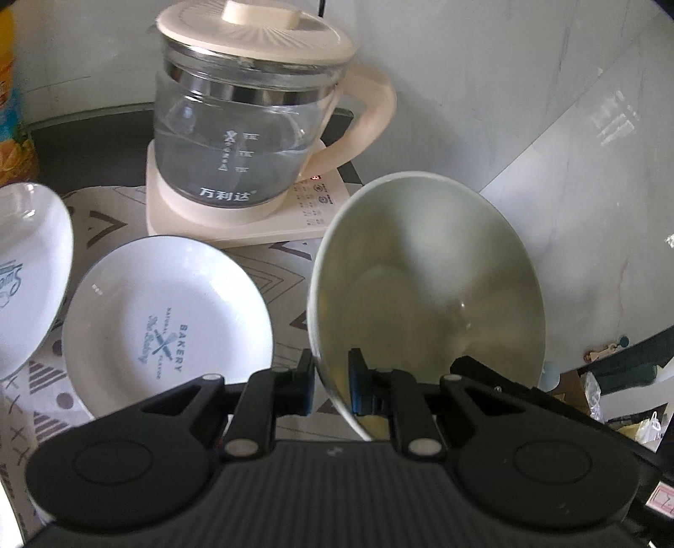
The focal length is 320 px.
Q1. Are the camera and the spot at pixel [372, 164] separated by more than 860 mm?
A1. no

Q2. Which is farther from the spot the photo was taken from, the spot at pixel [82, 371] or the spot at pixel [566, 183]?
A2. the spot at pixel [566, 183]

Q3. Estimate depth: the spot at pixel [81, 242].
A3. 229 mm

Q4. How far away from the viewer does the spot at pixel [307, 219] sit?
A4. 322 mm

Q5. nearer the camera? the spot at pixel [418, 311] or the spot at pixel [490, 116]
A5. the spot at pixel [418, 311]

